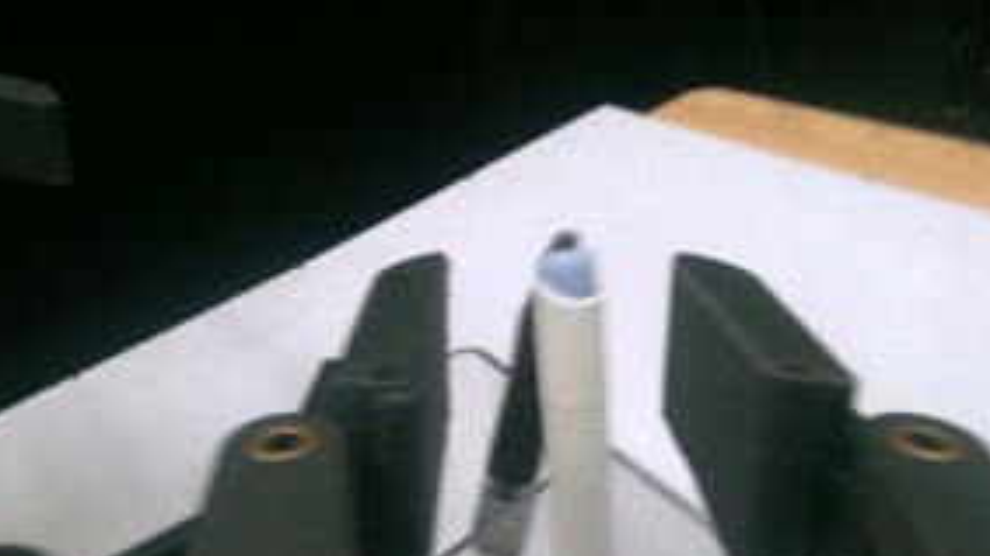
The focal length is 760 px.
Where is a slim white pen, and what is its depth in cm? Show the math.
Pixel: (564, 284)
Endpoints: (549, 465), (605, 462)
Apparent size = sqrt((605 - 549)^2 + (465 - 462)^2) = 56 px
Real size: about 1.0 cm
Distance from the camera = focal length * real size / apparent size = 760 * 1.0 / 56 = 13.6 cm
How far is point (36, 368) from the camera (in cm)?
88.1
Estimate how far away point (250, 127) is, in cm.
98.0
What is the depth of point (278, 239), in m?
1.04
